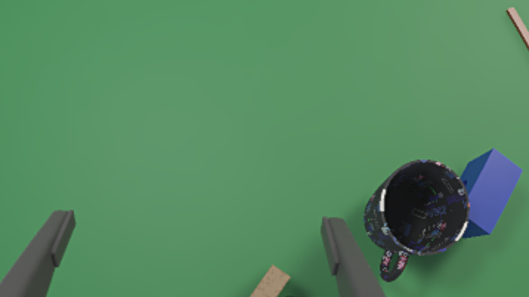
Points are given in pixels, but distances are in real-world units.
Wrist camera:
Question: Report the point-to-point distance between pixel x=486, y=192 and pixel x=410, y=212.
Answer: 0.09 metres.

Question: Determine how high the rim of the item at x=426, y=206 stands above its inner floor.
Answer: 0.10 metres.

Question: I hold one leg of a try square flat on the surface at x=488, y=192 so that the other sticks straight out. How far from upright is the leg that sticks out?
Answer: 0 degrees.

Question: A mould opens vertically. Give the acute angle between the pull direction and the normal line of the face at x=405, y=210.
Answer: 0 degrees.

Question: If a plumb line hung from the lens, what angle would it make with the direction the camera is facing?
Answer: 14 degrees.

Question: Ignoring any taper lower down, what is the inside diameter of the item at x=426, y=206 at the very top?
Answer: 0.08 metres.

